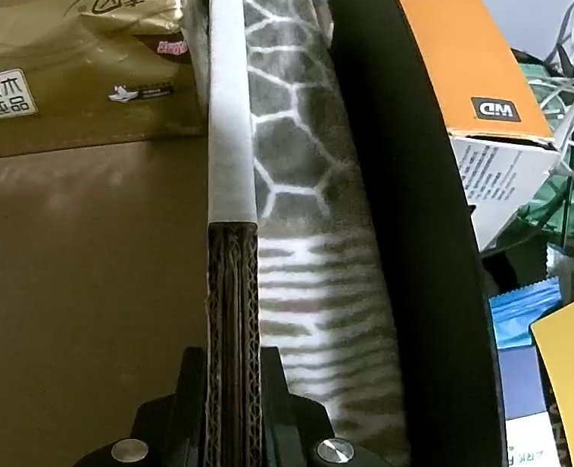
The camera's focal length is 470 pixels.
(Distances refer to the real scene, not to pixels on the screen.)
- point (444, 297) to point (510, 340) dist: 6.1cm
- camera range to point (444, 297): 11.3cm
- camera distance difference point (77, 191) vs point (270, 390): 6.1cm
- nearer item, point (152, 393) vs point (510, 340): point (152, 393)
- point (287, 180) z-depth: 16.5cm
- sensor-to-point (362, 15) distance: 17.3cm
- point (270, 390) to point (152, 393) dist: 5.1cm
